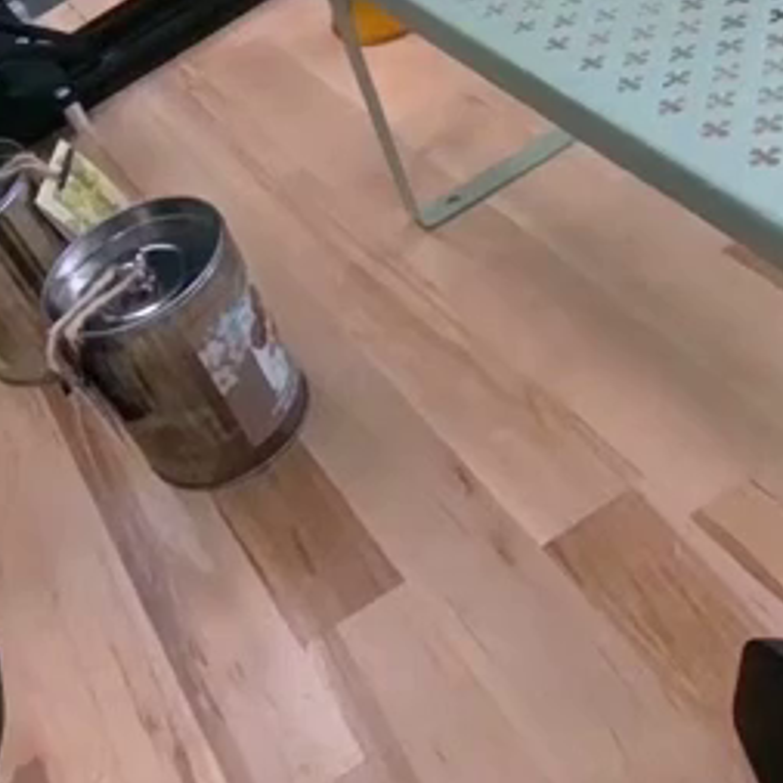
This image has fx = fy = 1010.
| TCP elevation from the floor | 20 cm. |
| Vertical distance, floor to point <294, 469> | 0 cm. |
